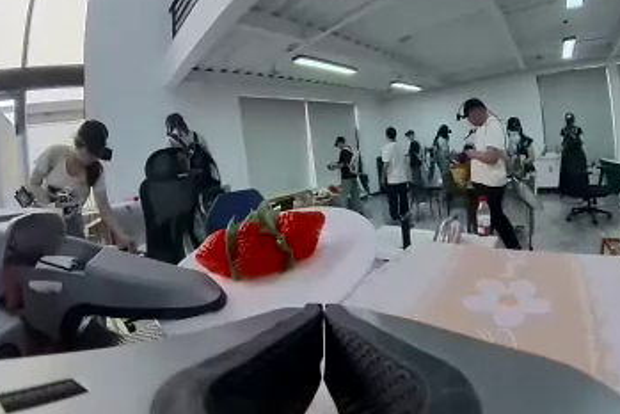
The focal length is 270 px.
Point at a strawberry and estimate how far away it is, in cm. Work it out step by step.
Location: (301, 228)
Endpoints: (301, 212), (301, 260)
Size in pixels = 260 − 212 = 48 px
Actual size ≈ 3.4 cm
Distance from the camera = focal length × actual size / size in pixels = 270 × 3.4 / 48 = 19.1 cm
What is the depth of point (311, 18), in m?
2.899
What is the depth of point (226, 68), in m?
4.014
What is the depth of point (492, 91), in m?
4.925
